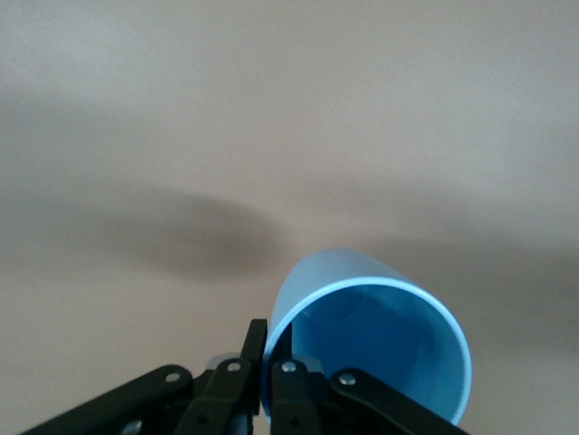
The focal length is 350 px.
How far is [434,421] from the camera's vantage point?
3.67 inches

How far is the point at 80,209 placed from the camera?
0.997ft

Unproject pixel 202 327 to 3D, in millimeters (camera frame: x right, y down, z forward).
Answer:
(-88, 104, 342)

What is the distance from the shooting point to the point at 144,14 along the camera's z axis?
0.27m

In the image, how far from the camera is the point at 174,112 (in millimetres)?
288

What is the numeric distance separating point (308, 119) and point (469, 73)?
142 millimetres

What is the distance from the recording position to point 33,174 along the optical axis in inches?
11.56

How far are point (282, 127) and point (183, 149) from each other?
0.284ft

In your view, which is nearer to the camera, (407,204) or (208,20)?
(208,20)

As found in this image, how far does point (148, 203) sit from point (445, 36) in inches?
11.31

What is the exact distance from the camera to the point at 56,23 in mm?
266

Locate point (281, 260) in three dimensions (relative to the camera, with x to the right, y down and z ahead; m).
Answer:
(-0.010, 0.037, 0.329)

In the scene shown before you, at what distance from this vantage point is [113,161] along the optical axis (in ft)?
0.97

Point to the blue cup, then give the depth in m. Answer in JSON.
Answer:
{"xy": [379, 343], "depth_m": 0.195}

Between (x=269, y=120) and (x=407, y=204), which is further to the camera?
(x=407, y=204)

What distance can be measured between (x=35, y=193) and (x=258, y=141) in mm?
196

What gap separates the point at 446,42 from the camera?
288 mm
